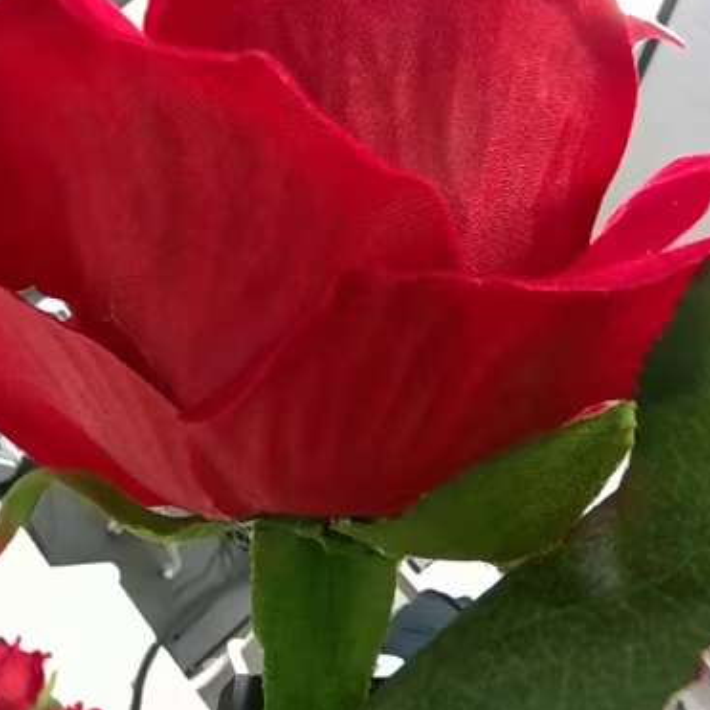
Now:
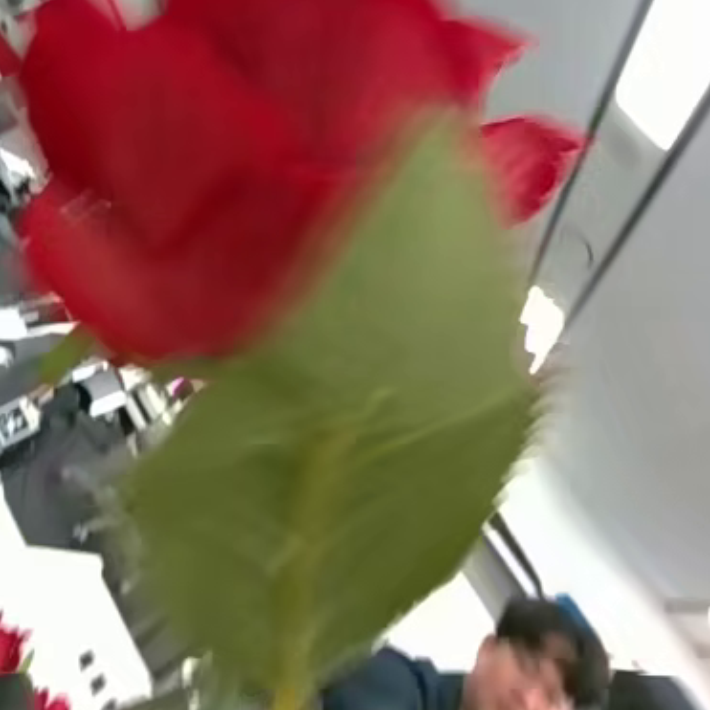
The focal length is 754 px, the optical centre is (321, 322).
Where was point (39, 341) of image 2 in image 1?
hidden
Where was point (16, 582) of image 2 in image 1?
[29, 605]
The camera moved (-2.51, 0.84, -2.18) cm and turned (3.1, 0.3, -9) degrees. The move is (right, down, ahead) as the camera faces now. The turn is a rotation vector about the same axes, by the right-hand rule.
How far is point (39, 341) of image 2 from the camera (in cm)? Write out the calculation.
Same point in image 1: hidden, so can't triangulate
Estimated depth ≈ 199.7 cm
